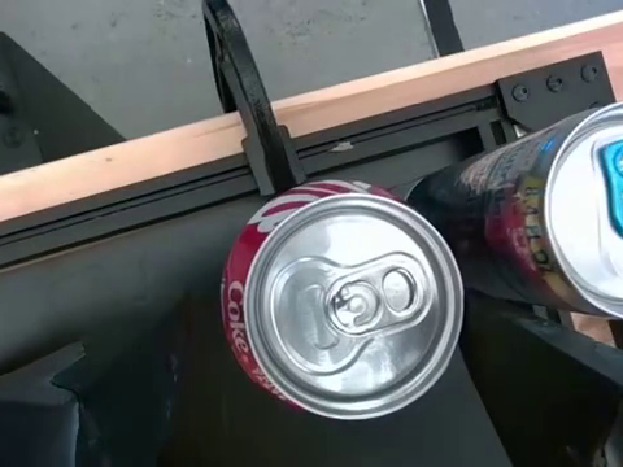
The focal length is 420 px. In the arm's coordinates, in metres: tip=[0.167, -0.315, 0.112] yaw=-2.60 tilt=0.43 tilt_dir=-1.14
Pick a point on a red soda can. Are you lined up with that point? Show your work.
Red soda can: at (356, 305)
Where the gripper would land: (324, 305)
Offset right in the picture ≈ 0.005 m
Offset up in the picture ≈ 0.001 m
Picture right, in the arm's axes = (cos(yaw), sin(yaw)) = (cos(-2.60), sin(-2.60)) = (-0.857, -0.516)
Picture up, in the arm's axes = (-sin(yaw), cos(yaw)) = (0.516, -0.857)
Move = offset right × picture right + offset up × picture up = 0.005 × (-0.857, -0.516) + 0.001 × (0.516, -0.857) = (-0.004, -0.003) m
Target = tip + move = (0.167, -0.315) + (-0.004, -0.003) = (0.163, -0.318) m
Length of the move = √((-0.004)² + (-0.003)²) = 0.005 m
Lined up (within 0.02 m)? 0.005 < 0.02, so yes
